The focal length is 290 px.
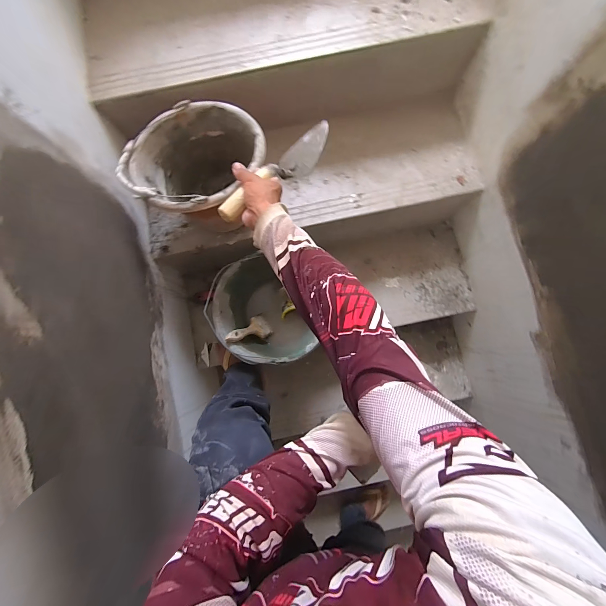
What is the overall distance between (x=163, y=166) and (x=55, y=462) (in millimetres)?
556

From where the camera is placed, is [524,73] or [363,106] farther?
[363,106]

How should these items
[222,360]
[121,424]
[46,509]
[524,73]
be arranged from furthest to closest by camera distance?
[222,360] → [524,73] → [121,424] → [46,509]

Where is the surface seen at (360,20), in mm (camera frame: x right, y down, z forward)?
(121, -585, 583)

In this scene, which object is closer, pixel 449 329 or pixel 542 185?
pixel 542 185

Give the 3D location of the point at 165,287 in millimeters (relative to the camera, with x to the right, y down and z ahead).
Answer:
(-343, -41, 734)

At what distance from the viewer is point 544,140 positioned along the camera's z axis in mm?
520

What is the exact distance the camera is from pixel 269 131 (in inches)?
26.90

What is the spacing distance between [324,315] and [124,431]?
388 millimetres

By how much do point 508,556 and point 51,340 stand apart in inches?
19.86

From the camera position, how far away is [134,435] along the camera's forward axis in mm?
498

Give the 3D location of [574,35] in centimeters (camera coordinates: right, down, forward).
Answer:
(42.0, -41.2, 42.8)

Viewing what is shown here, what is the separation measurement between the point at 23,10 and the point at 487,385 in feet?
4.24

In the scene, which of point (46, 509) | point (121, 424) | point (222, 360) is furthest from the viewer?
point (222, 360)

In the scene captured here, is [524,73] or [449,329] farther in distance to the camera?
[449,329]

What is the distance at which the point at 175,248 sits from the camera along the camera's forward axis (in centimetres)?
70.4

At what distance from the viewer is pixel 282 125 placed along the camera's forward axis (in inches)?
27.01

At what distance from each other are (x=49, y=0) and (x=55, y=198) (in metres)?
0.40

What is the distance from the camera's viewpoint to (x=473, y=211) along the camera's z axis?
2.506 ft

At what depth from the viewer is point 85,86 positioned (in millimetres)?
574

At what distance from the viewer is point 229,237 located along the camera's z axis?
70.6cm

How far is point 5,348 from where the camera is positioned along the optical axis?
1.072 ft

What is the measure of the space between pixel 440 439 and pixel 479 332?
29.33 inches
